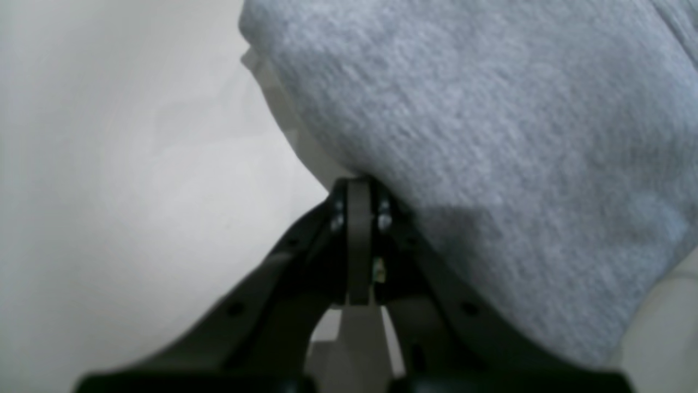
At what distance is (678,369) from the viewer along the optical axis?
0.132 meters

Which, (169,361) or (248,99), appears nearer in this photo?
(169,361)

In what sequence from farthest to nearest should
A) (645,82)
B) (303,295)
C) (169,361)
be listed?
(645,82) > (303,295) > (169,361)

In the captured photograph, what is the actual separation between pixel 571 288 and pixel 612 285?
1.7 centimetres

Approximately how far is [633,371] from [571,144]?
0.112m

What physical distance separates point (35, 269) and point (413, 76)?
16.6 centimetres

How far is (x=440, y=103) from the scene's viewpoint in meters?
0.103

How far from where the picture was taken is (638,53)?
0.117 m

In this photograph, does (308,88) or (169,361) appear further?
(308,88)

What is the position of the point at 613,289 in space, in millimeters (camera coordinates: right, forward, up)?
(96, 108, -33)

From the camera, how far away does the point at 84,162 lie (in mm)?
119

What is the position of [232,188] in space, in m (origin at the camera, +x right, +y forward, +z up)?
(-0.051, 0.124, 0.005)

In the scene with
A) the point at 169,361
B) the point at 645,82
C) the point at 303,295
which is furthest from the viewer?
the point at 645,82

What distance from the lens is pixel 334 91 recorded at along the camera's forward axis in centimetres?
10.3

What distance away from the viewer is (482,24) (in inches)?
4.32

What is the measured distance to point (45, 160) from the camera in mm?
118

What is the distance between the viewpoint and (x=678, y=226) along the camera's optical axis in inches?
4.71

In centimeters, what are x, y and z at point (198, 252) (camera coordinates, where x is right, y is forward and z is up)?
(-6.4, 12.1, -2.2)

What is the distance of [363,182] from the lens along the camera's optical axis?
0.106 metres

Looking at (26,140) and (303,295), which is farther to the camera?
(26,140)

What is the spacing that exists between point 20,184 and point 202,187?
0.072 meters

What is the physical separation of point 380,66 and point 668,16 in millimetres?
131

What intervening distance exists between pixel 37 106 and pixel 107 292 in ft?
0.266
